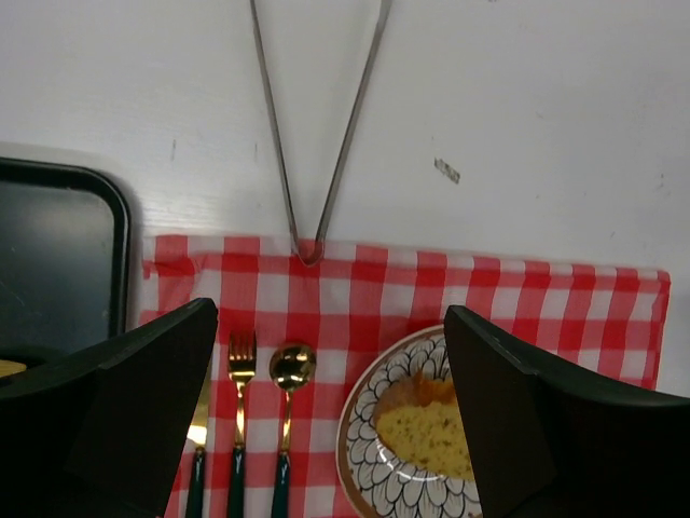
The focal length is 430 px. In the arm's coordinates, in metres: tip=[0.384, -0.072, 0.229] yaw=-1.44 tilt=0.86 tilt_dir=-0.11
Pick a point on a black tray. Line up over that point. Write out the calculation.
Black tray: pixel (63, 213)
Going straight down, the gripper lands at: (271, 270)
Gap right in the picture ~ -0.155 m
Gap up in the picture ~ 0.044 m
Picture right, in the arm's axes = (cos(yaw), sin(yaw)) = (cos(-1.44), sin(-1.44)) = (0.130, -0.991)
Picture up, in the arm's axes = (-sin(yaw), cos(yaw)) = (0.991, 0.130)
Move = gap right * picture right + gap up * picture up = -0.155 * (0.130, -0.991) + 0.044 * (0.991, 0.130) = (0.023, 0.159) m
New position = tip + move = (0.384, -0.072) + (0.023, 0.159) = (0.407, 0.087) m
Distance to move = sqrt(0.023**2 + 0.159**2) = 0.161 m
Lined up before moving (within 0.02 m)? 0.161 >= 0.02, so no
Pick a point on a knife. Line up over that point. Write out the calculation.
Knife: pixel (195, 488)
Going straight down, the gripper lands at: (271, 270)
Gap right in the picture ~ -0.063 m
Gap up in the picture ~ -0.184 m
Picture right, in the arm's axes = (cos(yaw), sin(yaw)) = (cos(-1.44), sin(-1.44)) = (0.130, -0.991)
Picture up, in the arm's axes = (-sin(yaw), cos(yaw)) = (0.991, 0.130)
Move = gap right * picture right + gap up * picture up = -0.063 * (0.130, -0.991) + (-0.184) * (0.991, 0.130) = (-0.191, 0.039) m
New position = tip + move = (0.384, -0.072) + (-0.191, 0.039) = (0.193, -0.033) m
Distance to move = sqrt((-0.191)**2 + 0.039**2) = 0.195 m
Lined up before moving (within 0.02 m)? 0.195 >= 0.02, so no
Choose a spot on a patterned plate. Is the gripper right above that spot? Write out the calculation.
Patterned plate: pixel (382, 485)
Going straight down, the gripper lands at: (271, 270)
Gap right in the picture ~ 0.100 m
Gap up in the picture ~ -0.199 m
Picture right, in the arm's axes = (cos(yaw), sin(yaw)) = (cos(-1.44), sin(-1.44)) = (0.130, -0.991)
Picture up, in the arm's axes = (-sin(yaw), cos(yaw)) = (0.991, 0.130)
Move = gap right * picture right + gap up * picture up = 0.100 * (0.130, -0.991) + (-0.199) * (0.991, 0.130) = (-0.184, -0.125) m
New position = tip + move = (0.384, -0.072) + (-0.184, -0.125) = (0.200, -0.197) m
Distance to move = sqrt((-0.184)**2 + (-0.125)**2) = 0.222 m
Lined up (within 0.02 m)? 0.222 >= 0.02, so no
